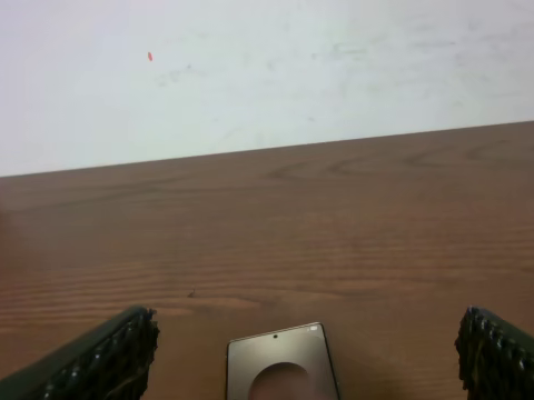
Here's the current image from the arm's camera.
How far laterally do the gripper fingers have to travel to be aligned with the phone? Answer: 0.021 m left
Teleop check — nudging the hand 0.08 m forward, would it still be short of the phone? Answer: yes
